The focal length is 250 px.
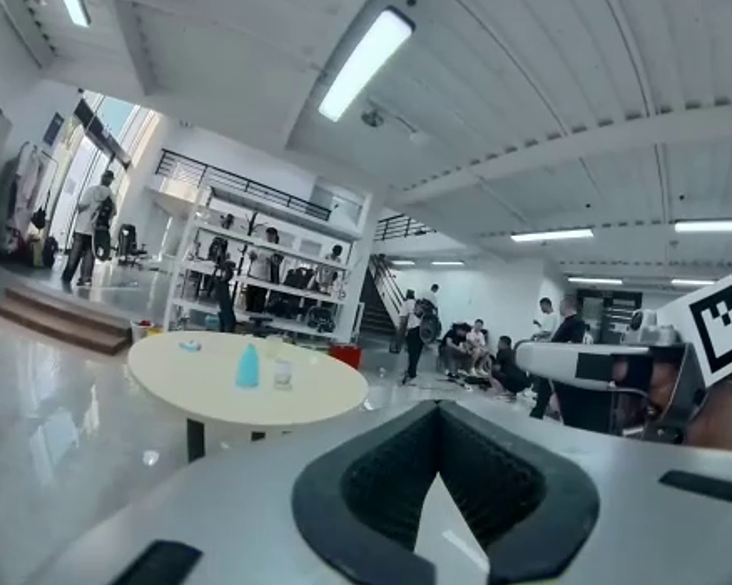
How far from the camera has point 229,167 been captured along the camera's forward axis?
6.569m

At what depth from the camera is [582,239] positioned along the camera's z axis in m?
2.893

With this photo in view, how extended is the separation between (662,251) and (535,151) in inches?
116.83

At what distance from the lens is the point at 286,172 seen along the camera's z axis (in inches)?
283.81

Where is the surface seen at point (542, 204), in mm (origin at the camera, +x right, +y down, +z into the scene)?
(2167, -1122, 2535)

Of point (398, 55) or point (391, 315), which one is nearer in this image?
point (398, 55)

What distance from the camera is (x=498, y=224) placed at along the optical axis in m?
3.600

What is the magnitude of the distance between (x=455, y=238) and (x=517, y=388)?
273.5 cm

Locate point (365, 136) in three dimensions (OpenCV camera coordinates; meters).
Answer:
(-0.077, -1.723, 2.547)

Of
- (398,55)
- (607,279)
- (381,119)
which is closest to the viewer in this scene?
(398,55)

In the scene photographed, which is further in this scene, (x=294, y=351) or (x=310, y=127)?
(x=310, y=127)

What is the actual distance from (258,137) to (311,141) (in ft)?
2.198

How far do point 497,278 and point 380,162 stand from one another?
3397mm

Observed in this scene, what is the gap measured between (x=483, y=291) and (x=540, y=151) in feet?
11.973

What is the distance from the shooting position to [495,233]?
13.058 feet

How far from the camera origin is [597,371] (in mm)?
118

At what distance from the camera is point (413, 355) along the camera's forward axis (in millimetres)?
3357

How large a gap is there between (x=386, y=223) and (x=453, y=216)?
2.388 meters

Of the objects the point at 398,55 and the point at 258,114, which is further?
the point at 258,114

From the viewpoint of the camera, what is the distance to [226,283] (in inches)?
85.48

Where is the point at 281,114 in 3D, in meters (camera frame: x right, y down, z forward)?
(-1.038, -1.947, 2.499)

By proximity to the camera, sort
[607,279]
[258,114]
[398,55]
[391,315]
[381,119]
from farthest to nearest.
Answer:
[391,315] > [607,279] > [258,114] > [381,119] > [398,55]

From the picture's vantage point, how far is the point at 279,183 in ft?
23.468
